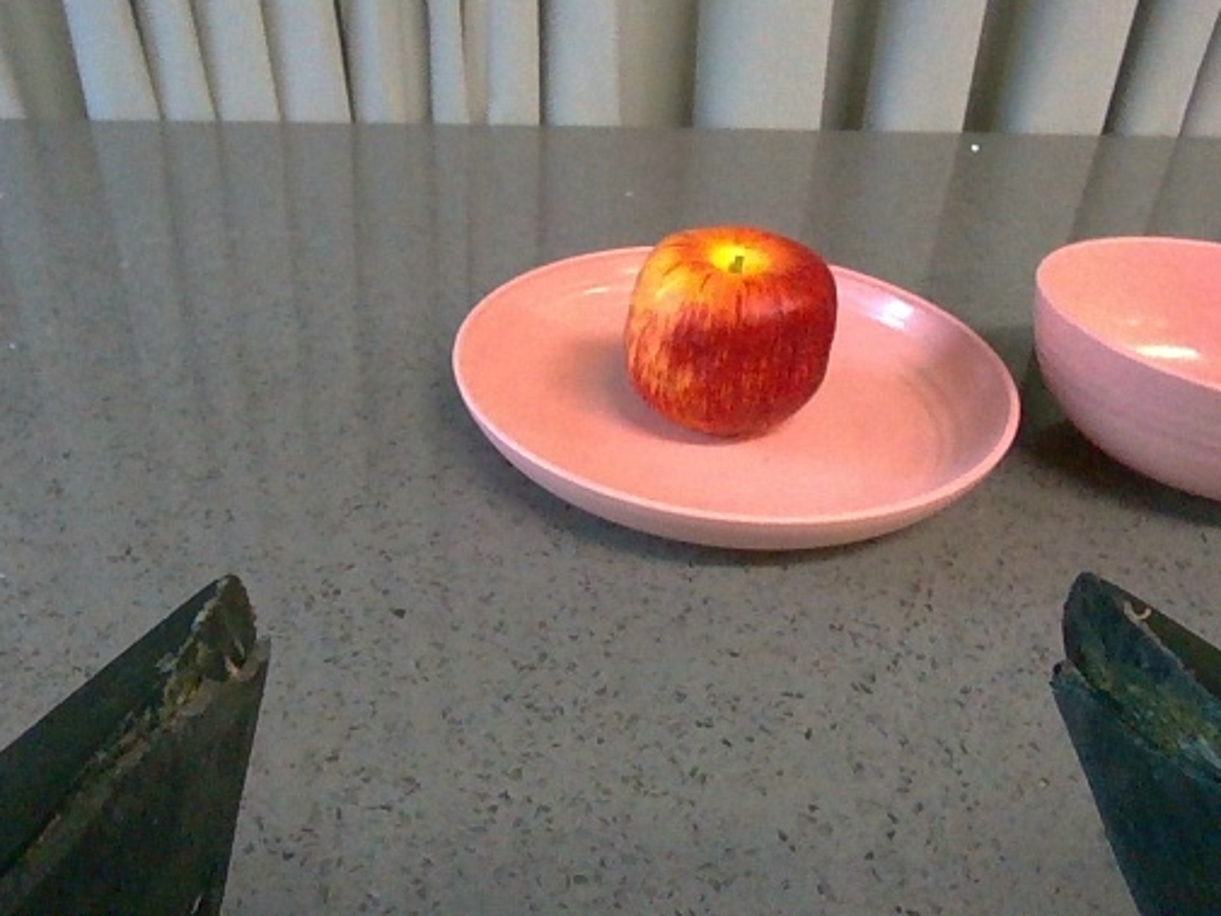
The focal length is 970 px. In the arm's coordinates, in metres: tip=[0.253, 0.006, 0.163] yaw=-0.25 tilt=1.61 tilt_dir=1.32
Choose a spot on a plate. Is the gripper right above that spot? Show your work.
Plate: pixel (907, 433)
Going straight down, the gripper lands: below the picture
Offset right in the picture ≈ 0.119 m
Offset up in the picture ≈ 0.211 m
Picture right, in the arm's axes = (cos(yaw), sin(yaw)) = (cos(-0.25), sin(-0.25)) = (0.969, -0.247)
Picture up, in the arm's axes = (-sin(yaw), cos(yaw)) = (0.247, 0.969)
Move = offset right × picture right + offset up × picture up = 0.119 × (0.969, -0.247) + 0.211 × (0.247, 0.969) = (0.167, 0.175) m
Goal = tip + move = (0.253, 0.006) + (0.167, 0.175) = (0.420, 0.181) m
Distance to move = √(0.167² + 0.175²) = 0.242 m
Lined up (within 0.02 m)? 0.242 ≥ 0.02, so no
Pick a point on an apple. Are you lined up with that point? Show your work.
Apple: pixel (731, 329)
Going straight down, the gripper lands: below the picture
Offset right in the picture ≈ 0.048 m
Offset up in the picture ≈ 0.193 m
Picture right, in the arm's axes = (cos(yaw), sin(yaw)) = (cos(-0.25), sin(-0.25)) = (0.969, -0.247)
Picture up, in the arm's axes = (-sin(yaw), cos(yaw)) = (0.247, 0.969)
Move = offset right × picture right + offset up × picture up = 0.048 × (0.969, -0.247) + 0.193 × (0.247, 0.969) = (0.094, 0.175) m
Goal = tip + move = (0.253, 0.006) + (0.094, 0.175) = (0.347, 0.181) m
Distance to move = √(0.094² + 0.175²) = 0.199 m
Lined up (within 0.02 m)? 0.199 ≥ 0.02, so no
